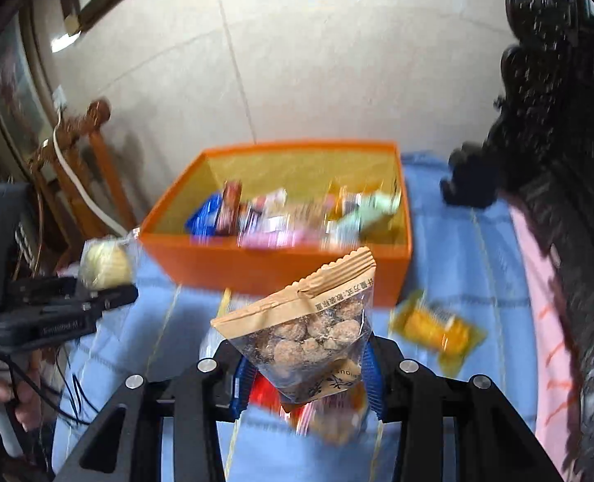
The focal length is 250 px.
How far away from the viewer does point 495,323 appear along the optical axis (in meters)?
0.245

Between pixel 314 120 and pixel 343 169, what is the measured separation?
0.124m

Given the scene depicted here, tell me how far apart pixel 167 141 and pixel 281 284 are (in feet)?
1.624

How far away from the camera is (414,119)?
381 mm

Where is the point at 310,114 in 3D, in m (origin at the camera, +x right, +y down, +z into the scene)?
(0.023, -0.234, 0.430)

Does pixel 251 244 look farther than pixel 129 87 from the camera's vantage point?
No

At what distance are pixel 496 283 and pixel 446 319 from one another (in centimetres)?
12.8

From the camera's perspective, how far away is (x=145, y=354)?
12.18 inches

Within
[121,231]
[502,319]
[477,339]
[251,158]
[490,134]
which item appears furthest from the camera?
[121,231]

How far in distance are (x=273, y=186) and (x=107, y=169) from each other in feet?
1.281

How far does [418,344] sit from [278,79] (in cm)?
46.3

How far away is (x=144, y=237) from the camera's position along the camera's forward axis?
300 millimetres

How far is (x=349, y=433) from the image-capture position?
0.644 ft

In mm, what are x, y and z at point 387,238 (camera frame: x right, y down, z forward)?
(109, -3, 292)

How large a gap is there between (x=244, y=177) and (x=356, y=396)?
391 millimetres

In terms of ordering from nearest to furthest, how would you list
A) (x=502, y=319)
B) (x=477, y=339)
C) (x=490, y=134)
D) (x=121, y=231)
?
(x=477, y=339)
(x=502, y=319)
(x=490, y=134)
(x=121, y=231)

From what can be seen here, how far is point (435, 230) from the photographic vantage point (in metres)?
0.359

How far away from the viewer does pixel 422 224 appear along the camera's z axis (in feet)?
1.213

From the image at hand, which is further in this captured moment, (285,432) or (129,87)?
(129,87)

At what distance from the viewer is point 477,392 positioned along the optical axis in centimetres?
5.1

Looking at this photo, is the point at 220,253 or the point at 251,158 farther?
the point at 251,158

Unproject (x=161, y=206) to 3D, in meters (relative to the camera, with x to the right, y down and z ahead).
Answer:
(-0.199, -0.052, 0.334)

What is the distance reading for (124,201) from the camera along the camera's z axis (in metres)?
0.491
